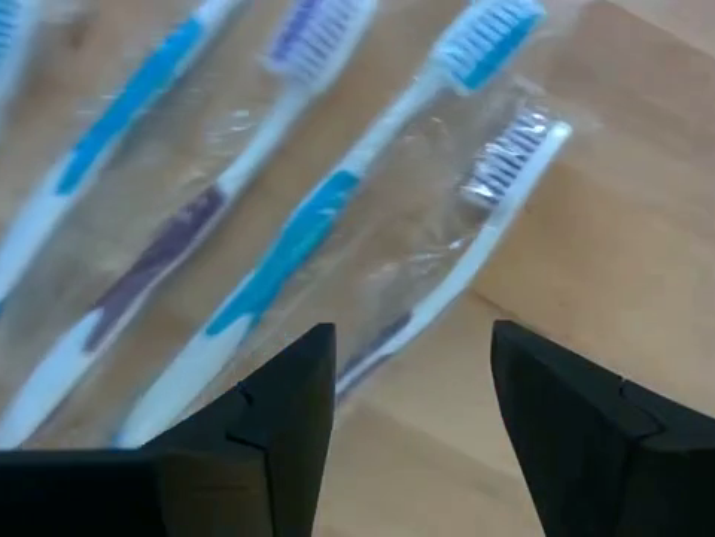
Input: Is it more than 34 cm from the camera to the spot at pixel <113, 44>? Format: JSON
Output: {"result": false}
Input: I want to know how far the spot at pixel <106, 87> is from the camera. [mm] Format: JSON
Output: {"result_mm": 141}
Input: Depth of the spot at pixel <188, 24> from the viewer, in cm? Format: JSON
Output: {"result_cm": 13.5}
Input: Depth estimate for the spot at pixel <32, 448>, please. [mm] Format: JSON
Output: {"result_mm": 164}
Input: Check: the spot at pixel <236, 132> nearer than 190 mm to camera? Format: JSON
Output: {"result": true}
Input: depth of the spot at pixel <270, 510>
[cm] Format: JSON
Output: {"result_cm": 6.0}
